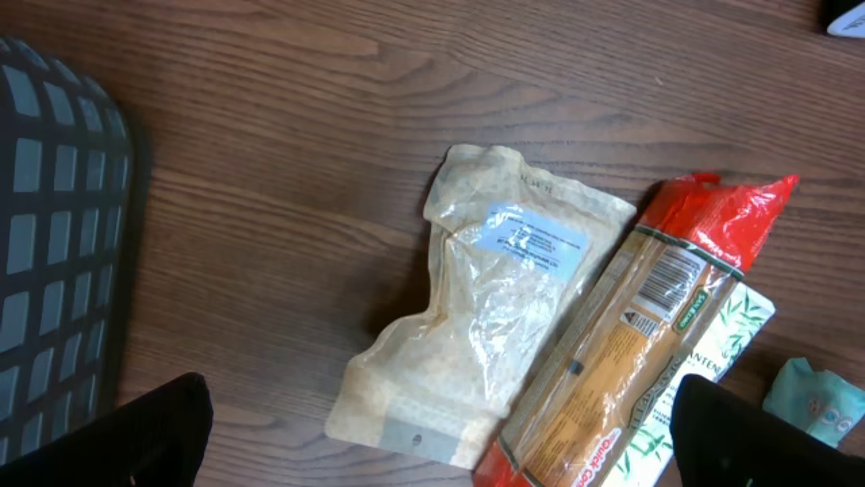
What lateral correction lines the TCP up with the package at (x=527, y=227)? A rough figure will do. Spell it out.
Right sixty-one millimetres
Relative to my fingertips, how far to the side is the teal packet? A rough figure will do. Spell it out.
Right two hundred seventy-four millimetres
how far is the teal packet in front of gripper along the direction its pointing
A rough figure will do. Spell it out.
One hundred sixty-three millimetres
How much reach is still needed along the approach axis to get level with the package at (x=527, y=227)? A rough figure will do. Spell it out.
One hundred eighty-eight millimetres
